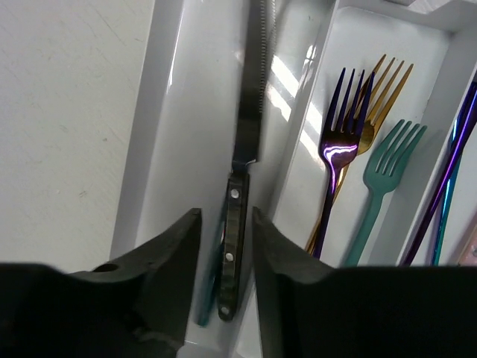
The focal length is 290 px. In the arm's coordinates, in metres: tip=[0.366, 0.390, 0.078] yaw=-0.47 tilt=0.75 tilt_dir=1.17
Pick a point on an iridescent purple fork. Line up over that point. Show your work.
Iridescent purple fork: pixel (340, 138)
Spot straight below the gripper: (234, 198)
Offset right in the picture ≈ 0.068 m
Offset up in the picture ≈ 0.040 m
Picture right, in the arm's axes = (cos(yaw), sin(yaw)) = (cos(-0.47), sin(-0.47)) = (0.892, -0.453)
Picture up, in the arm's axes = (-sin(yaw), cos(yaw)) = (0.453, 0.892)
Move = offset right × picture right + offset up × picture up = 0.068 × (0.892, -0.453) + 0.040 × (0.453, 0.892) = (0.079, 0.005) m
Target = tip + move = (0.366, 0.390) + (0.079, 0.005) = (0.445, 0.395) m
Distance to move = √(0.079² + 0.005²) = 0.079 m
Lined up to begin with (within 0.02 m)? 0.079 ≥ 0.02, so no
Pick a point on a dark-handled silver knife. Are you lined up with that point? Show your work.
Dark-handled silver knife: pixel (257, 60)
Spot straight below the gripper: (234, 198)
Offset right in the picture ≈ 0.015 m
Offset up in the picture ≈ 0.088 m
Picture right, in the arm's axes = (cos(yaw), sin(yaw)) = (cos(-0.47), sin(-0.47)) = (0.892, -0.453)
Picture up, in the arm's axes = (-sin(yaw), cos(yaw)) = (0.453, 0.892)
Move = offset right × picture right + offset up × picture up = 0.015 × (0.892, -0.453) + 0.088 × (0.453, 0.892) = (0.053, 0.072) m
Target = tip + move = (0.366, 0.390) + (0.053, 0.072) = (0.419, 0.462) m
Distance to move = √(0.053² + 0.072²) = 0.089 m
Lined up (within 0.02 m)? 0.089 ≥ 0.02, so no
